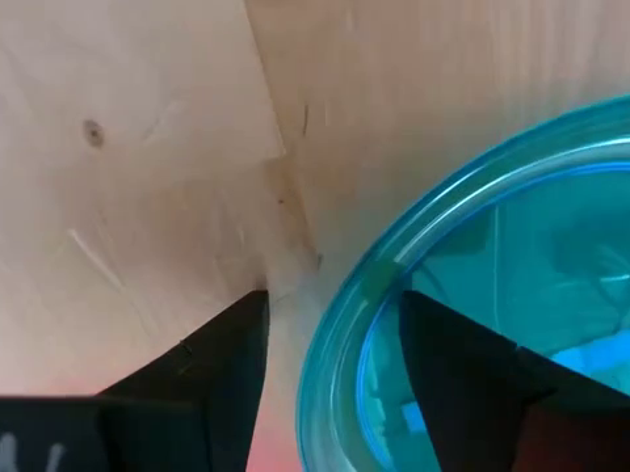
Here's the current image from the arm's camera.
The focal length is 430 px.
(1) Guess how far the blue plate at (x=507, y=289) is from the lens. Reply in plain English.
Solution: The depth is 0.115 metres.
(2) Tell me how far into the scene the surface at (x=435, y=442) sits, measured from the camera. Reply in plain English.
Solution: About 0.093 metres.
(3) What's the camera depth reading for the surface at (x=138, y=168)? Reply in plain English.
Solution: I'd estimate 0.093 metres.
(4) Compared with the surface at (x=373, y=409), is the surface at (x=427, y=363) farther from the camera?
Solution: no
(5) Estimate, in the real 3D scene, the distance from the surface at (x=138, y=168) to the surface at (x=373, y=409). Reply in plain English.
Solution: About 0.092 metres, straight-line.
